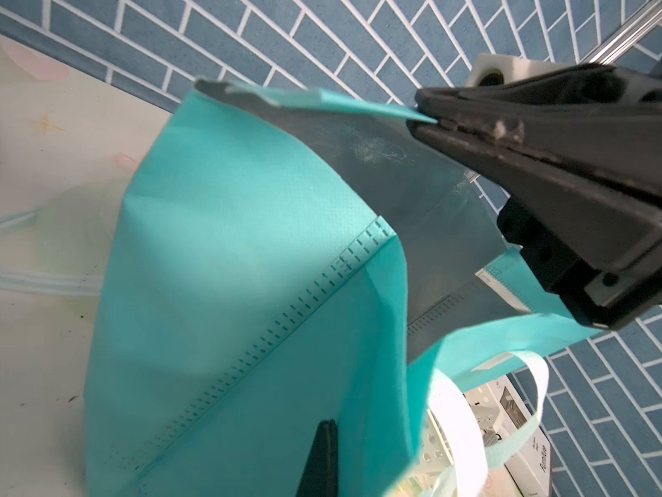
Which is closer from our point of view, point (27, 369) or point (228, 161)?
point (228, 161)

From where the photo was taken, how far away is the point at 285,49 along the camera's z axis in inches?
17.64

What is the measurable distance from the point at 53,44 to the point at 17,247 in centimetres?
29.4

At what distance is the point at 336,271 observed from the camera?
94 mm

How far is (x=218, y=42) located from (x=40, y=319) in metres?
0.389

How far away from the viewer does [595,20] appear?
578 millimetres

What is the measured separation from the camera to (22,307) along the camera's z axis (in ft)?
0.680

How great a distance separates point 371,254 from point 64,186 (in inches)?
13.02

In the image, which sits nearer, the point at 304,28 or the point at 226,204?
the point at 226,204

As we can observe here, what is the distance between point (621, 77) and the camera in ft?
0.271

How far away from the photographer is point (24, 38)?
14.20 inches

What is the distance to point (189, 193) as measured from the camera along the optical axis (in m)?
0.082

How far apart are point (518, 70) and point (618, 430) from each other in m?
0.757

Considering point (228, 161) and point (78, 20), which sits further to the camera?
point (78, 20)

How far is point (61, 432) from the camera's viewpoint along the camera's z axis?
182 millimetres

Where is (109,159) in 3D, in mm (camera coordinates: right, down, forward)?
(-249, -92, 325)

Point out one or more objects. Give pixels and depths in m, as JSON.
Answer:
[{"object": "teal fabric", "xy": [227, 258], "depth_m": 0.091}]

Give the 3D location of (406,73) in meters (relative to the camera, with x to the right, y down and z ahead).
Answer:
(0.141, -0.303, 0.535)
